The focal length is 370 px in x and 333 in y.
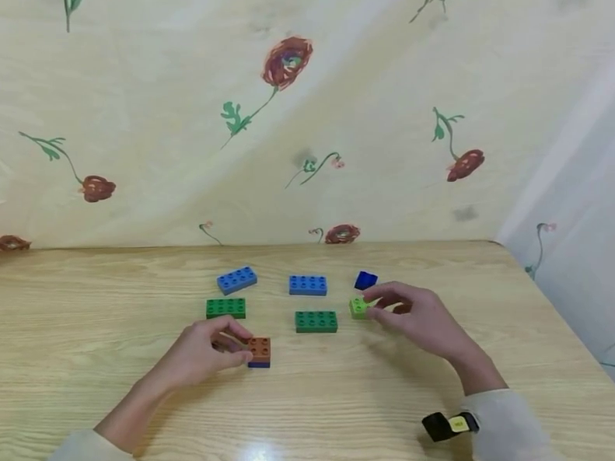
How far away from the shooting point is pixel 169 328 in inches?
22.50

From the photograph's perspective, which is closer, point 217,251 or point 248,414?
point 248,414

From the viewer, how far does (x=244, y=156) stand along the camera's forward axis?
1.810 feet

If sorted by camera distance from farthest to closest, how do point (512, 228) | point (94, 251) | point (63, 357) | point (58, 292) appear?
point (512, 228), point (94, 251), point (58, 292), point (63, 357)

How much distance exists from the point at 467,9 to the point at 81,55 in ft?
1.537

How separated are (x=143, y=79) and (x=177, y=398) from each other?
18.45 inches

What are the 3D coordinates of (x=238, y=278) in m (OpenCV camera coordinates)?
(-0.120, 0.092, 0.633)

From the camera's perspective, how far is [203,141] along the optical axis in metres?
0.521

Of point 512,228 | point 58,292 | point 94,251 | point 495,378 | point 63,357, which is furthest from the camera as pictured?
point 512,228

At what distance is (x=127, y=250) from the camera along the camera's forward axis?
68.6cm

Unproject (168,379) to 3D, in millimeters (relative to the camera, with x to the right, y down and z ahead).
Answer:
(-160, 192, 415)

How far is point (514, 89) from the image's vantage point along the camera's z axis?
540 millimetres

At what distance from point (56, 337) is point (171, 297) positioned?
0.183 m

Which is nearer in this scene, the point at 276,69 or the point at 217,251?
the point at 276,69

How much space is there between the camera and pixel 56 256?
0.657 metres

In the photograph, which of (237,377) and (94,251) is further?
(94,251)

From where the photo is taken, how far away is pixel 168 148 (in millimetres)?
523

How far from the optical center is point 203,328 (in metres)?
0.482

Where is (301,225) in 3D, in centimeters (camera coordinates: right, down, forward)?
(-1.2, -1.1, 70.9)

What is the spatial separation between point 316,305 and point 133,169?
0.383m

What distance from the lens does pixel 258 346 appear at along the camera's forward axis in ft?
1.692

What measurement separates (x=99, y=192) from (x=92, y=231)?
119 millimetres

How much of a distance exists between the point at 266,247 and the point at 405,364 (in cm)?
33.5
